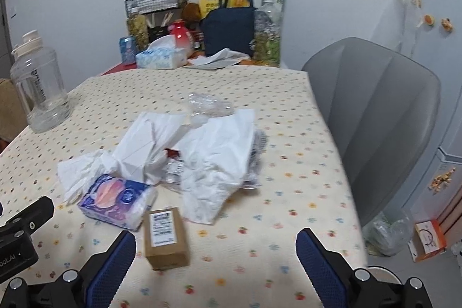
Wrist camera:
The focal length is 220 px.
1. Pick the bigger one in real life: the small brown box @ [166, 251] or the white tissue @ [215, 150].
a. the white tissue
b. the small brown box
a
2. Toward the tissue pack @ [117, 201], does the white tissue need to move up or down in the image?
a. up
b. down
b
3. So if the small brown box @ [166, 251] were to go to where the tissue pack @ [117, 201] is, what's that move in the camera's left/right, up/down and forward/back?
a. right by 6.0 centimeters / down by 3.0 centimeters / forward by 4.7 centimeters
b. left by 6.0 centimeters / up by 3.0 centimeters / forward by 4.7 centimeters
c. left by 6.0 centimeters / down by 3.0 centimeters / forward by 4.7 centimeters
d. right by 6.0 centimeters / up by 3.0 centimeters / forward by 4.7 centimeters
b
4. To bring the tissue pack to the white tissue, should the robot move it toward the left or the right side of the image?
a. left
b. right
b
